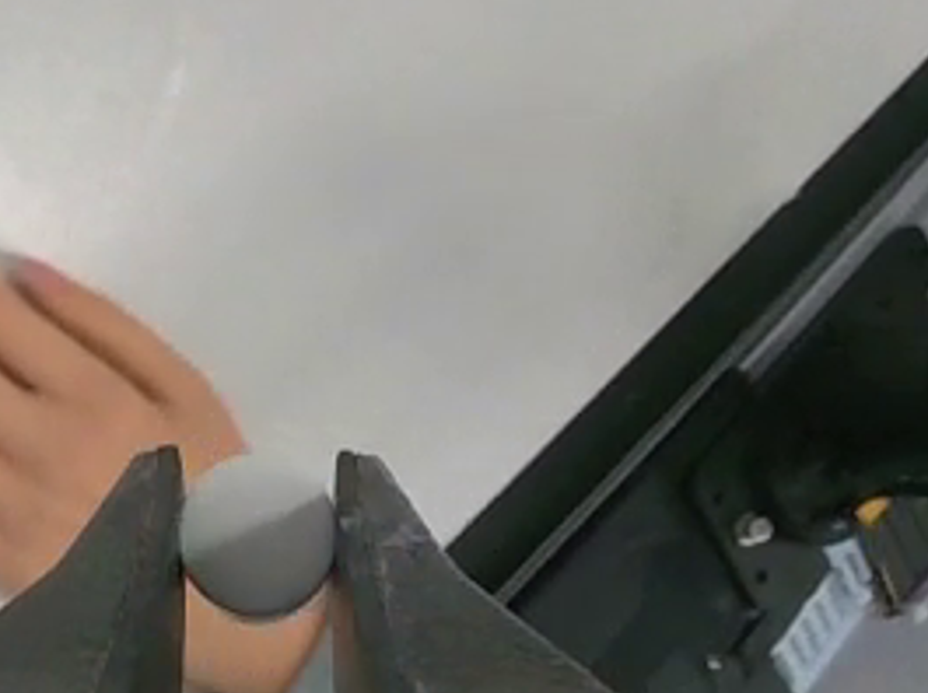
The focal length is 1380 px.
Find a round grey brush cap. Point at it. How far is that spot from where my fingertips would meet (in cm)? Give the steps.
Where the fingertips would meet: pixel (262, 480), depth ≈ 14.9 cm
Round grey brush cap: pixel (257, 519), depth ≈ 13.2 cm
Ahead = object depth − fingertip depth = 13.2 − 14.9 = -1.7 cm
Right of the fingertips ≈ 0.0 cm
Down from the fingertips ≈ 0.2 cm
Total distance = √(ahead² + right² + down²) = √((-1.7)² + 0.0² + 0.2²) = 1.7 cm
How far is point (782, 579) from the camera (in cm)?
56.3
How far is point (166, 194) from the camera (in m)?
0.436
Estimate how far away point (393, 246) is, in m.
0.482
